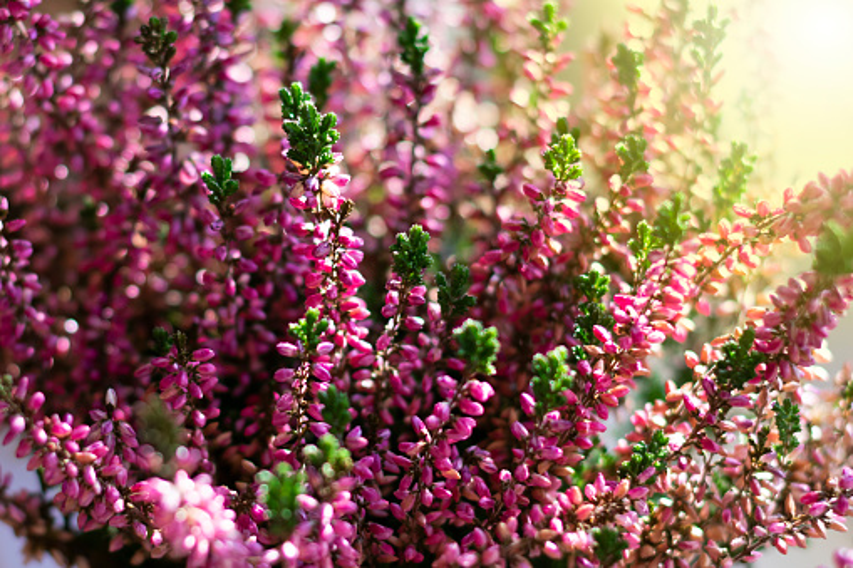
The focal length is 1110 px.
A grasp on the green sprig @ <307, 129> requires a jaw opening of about 0.9 cm.
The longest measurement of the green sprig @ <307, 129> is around 1.6 cm.
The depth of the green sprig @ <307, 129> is 20.0 cm.
